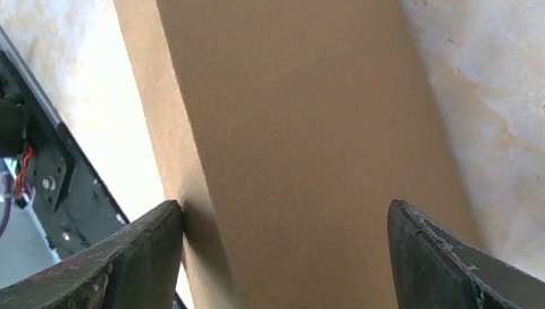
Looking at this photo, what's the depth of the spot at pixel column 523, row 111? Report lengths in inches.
8 in.

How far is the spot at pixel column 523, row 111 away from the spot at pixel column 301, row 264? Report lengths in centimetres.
12 cm.

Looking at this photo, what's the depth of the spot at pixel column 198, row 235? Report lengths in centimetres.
14 cm.

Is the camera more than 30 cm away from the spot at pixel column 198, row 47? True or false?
False.

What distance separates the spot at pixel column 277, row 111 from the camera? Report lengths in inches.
6 in.

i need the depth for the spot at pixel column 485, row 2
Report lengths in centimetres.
20 cm.

